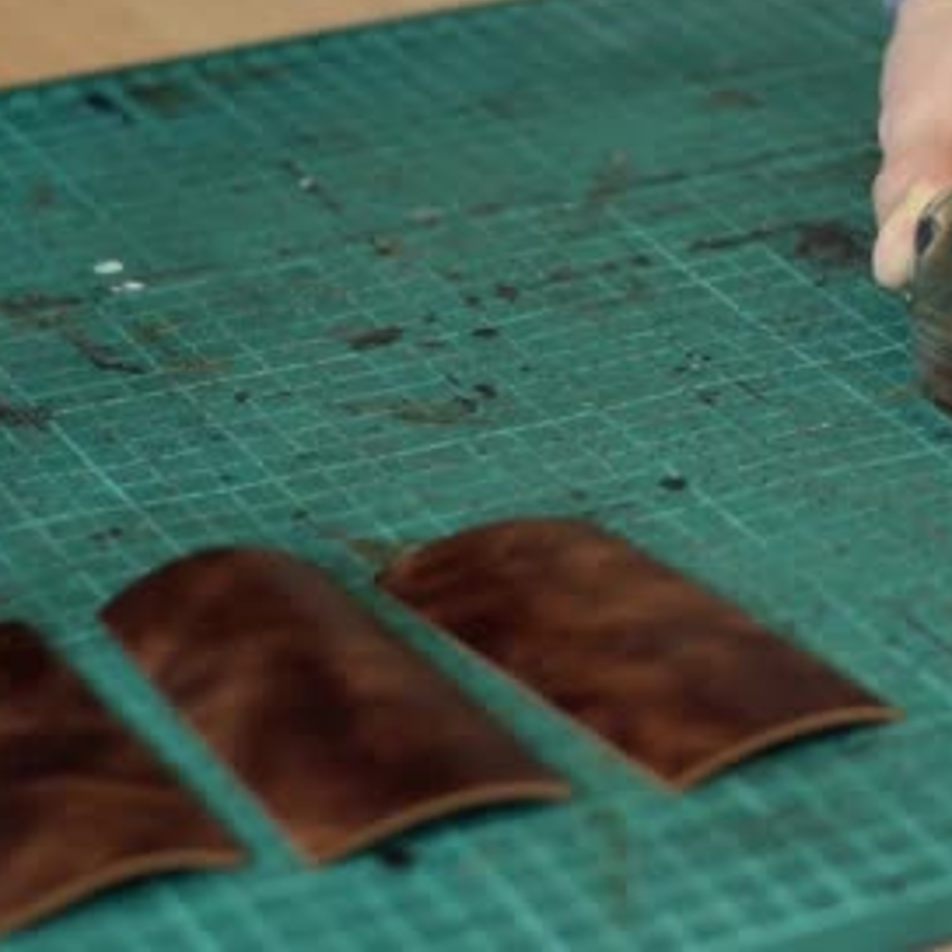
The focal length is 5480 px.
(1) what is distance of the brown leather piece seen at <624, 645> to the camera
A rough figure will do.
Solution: 86 centimeters from the camera.
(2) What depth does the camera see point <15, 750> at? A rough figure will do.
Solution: Around 84 centimeters.
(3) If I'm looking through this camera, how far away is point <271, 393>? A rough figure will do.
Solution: I'd estimate 96 centimeters.
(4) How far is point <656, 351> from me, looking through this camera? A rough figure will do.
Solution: 97 centimeters.
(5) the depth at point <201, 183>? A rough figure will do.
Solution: Somewhere near 106 centimeters.
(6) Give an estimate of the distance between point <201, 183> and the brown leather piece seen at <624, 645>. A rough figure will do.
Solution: Roughly 23 centimeters in a straight line.
